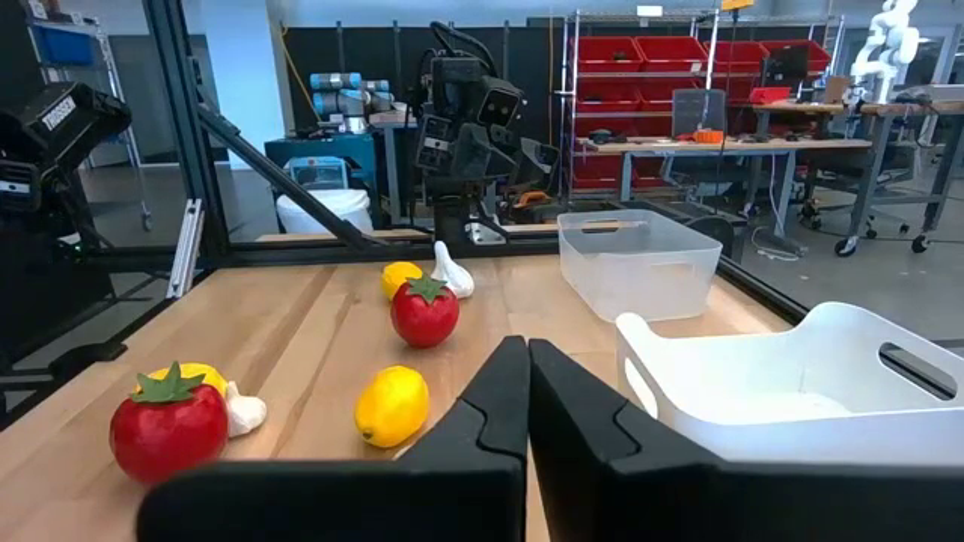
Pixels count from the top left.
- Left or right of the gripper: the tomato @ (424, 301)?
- Left
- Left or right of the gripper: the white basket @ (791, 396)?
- Right
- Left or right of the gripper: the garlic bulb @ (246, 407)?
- Left
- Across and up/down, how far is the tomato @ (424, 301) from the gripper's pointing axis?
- Left 2.7 inches / down 5.3 inches
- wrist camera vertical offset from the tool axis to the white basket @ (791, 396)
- Down 6.8 inches
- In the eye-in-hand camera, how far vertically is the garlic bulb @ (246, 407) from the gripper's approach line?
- Down 6.7 inches
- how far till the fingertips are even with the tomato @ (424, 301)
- 13.1 inches
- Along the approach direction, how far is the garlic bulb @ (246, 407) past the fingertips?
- 8.4 inches
